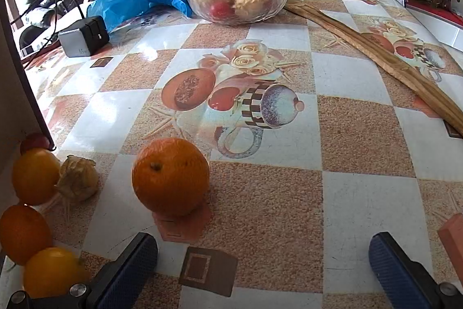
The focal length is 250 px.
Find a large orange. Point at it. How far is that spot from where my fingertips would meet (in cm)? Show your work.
Where the fingertips would meet: pixel (261, 229), depth: about 13.1 cm
Large orange: pixel (169, 170), depth: about 10.3 cm
Ahead = object depth - fingertip depth = 10.3 - 13.1 = -2.8 cm
Right of the fingertips: about -3.9 cm
Down from the fingertips: about -3.2 cm
Straight-line distance = sqrt(ahead^2 + right^2 + down^2) = sqrt((-2.8)^2 + (-3.9)^2 + (-3.2)^2) = 5.8 cm
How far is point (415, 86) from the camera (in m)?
0.170
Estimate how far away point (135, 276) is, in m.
0.083
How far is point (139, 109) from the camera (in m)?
0.166
